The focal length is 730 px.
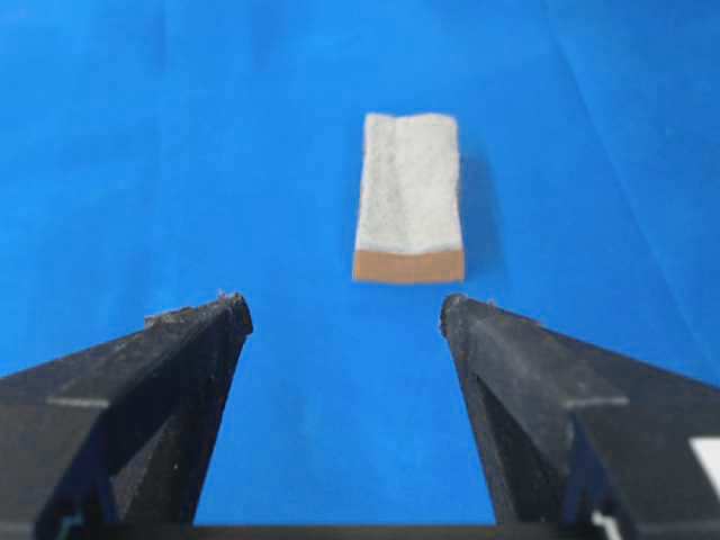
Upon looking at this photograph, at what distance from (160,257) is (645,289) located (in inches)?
10.33

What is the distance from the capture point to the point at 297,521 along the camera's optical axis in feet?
1.021

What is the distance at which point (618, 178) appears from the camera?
1.422 feet

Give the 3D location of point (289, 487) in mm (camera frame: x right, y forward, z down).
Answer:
(-29, 321, 91)

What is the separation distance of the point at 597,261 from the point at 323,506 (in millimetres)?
196

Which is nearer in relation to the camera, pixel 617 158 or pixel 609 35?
pixel 617 158

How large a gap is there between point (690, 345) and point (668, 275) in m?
0.045

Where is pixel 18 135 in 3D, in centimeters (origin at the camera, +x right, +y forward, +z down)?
(-22.3, 48.3, -9.6)

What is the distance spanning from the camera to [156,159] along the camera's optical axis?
0.462 m

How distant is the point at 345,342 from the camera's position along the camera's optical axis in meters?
0.368

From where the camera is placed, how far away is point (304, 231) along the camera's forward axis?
1.369 ft

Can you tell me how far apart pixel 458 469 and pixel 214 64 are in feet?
1.129

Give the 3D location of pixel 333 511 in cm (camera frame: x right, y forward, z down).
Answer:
(-0.9, 31.3, 9.9)

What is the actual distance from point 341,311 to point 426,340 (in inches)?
1.87

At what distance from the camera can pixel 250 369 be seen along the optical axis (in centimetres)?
36.0

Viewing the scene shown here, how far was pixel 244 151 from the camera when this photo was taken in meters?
0.463

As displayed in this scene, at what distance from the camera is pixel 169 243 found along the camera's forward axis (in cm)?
41.6

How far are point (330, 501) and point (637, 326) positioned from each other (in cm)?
17.6

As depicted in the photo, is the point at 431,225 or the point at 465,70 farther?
the point at 465,70

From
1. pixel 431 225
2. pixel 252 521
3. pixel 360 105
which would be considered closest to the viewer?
pixel 252 521

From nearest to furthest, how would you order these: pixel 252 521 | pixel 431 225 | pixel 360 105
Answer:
1. pixel 252 521
2. pixel 431 225
3. pixel 360 105

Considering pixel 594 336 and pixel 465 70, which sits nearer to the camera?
pixel 594 336

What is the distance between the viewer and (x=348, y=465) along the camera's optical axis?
1.071 ft
